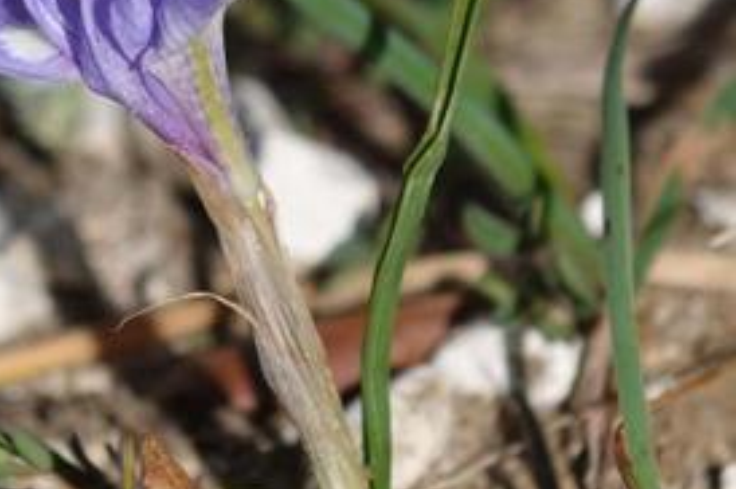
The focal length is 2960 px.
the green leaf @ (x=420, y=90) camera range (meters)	0.339
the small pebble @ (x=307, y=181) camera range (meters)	0.369
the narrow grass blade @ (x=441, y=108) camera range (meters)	0.288
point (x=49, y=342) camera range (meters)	0.361
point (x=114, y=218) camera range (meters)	0.389
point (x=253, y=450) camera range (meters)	0.341
